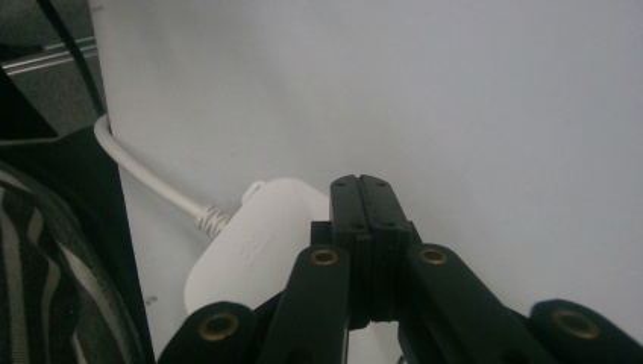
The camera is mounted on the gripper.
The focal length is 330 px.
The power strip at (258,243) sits 13.1 cm from the camera.
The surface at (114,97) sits 19.2 cm from the camera.
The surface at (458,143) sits 19.3 cm from the camera.
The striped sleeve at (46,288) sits 18.1 cm from the camera.
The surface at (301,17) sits 22.8 cm from the camera.
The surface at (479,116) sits 20.2 cm from the camera.
